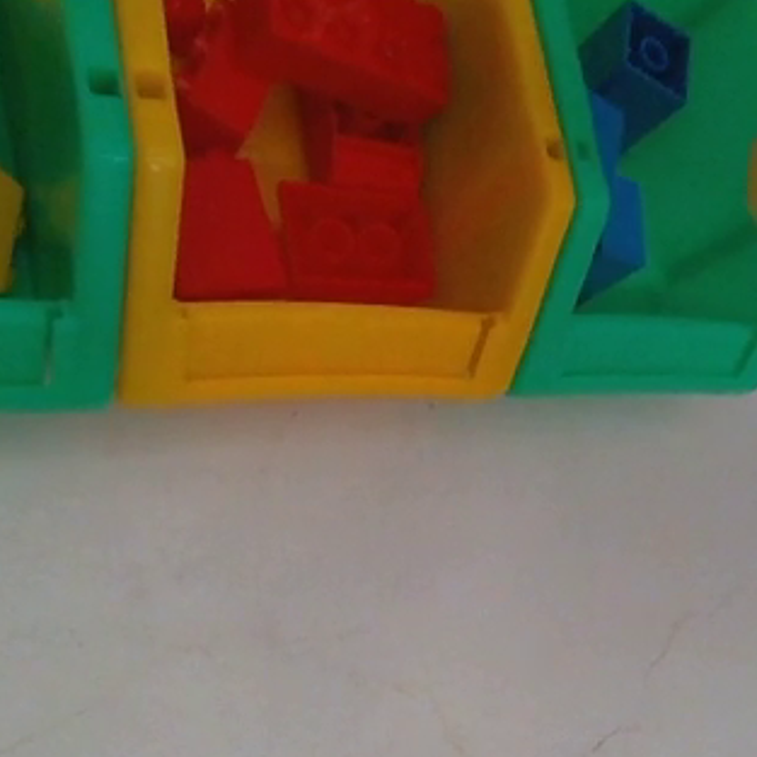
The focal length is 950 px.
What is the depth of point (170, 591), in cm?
26.5
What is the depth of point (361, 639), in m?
0.293
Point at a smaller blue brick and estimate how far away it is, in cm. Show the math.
Position in the image: (634, 59)
Opposite edges: (602, 26), (671, 113)
Apparent size = sqrt((671 - 602)^2 + (113 - 26)^2) = 111 px
Actual size ≈ 4.2 cm
Distance = focal length * actual size / apparent size = 950 * 4.2 / 111 = 35.9 cm
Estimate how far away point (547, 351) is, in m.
0.298
